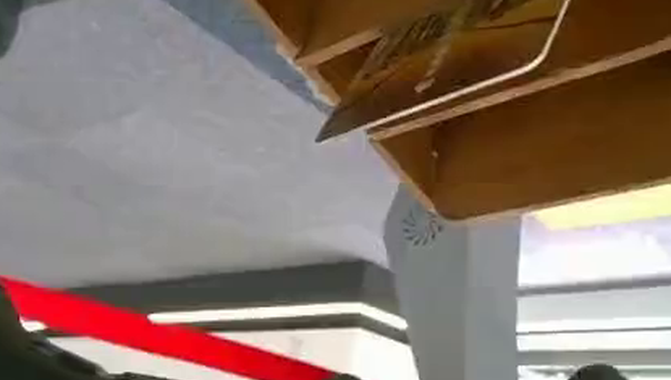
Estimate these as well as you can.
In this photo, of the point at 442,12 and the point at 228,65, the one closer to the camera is the point at 442,12.
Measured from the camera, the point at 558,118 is 17.9 cm away.
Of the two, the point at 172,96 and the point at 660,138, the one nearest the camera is the point at 660,138.
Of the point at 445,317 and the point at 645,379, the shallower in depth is the point at 445,317.
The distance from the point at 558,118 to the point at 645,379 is 346.7 cm.
